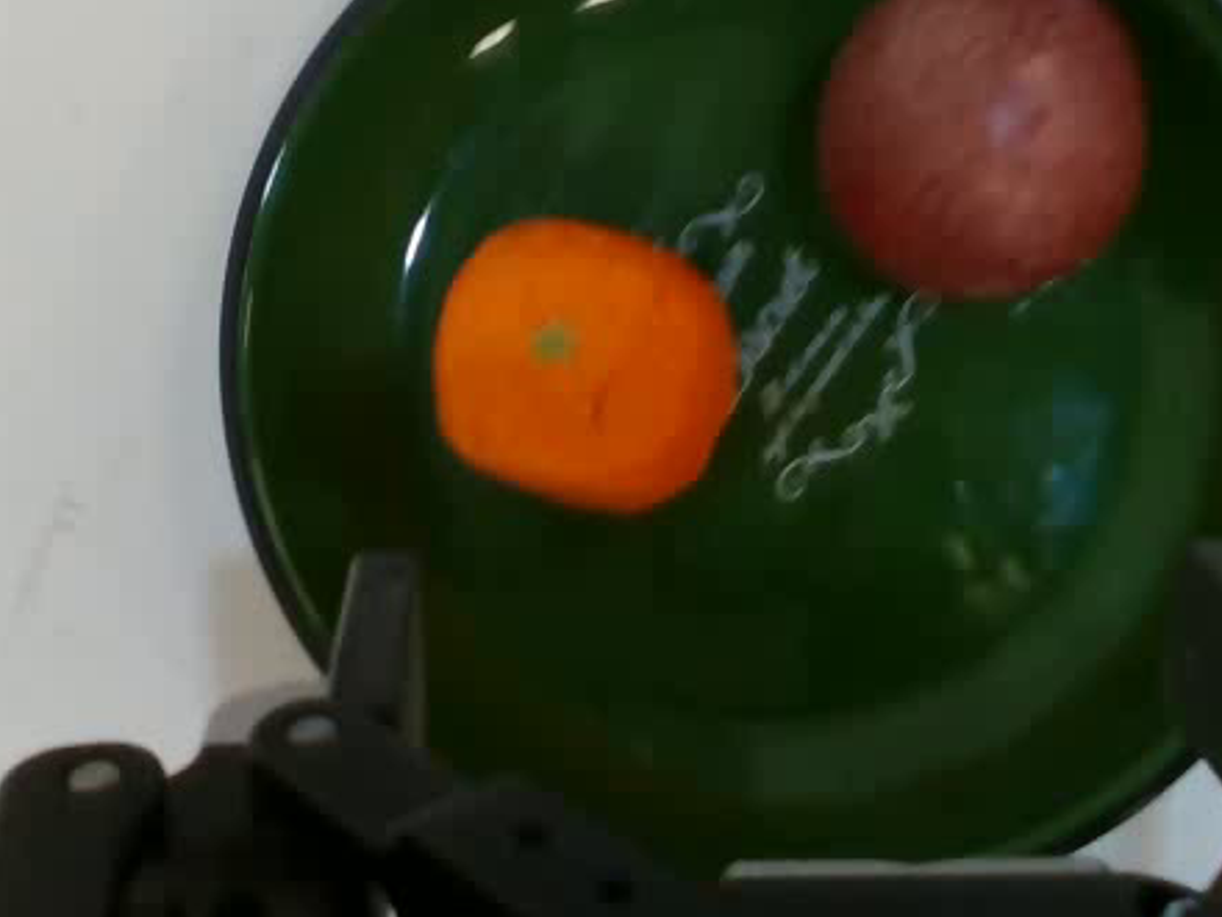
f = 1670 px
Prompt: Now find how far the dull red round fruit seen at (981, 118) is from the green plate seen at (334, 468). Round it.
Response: 15cm

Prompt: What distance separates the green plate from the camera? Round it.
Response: 37cm

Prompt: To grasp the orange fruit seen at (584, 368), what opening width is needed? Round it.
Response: 6cm

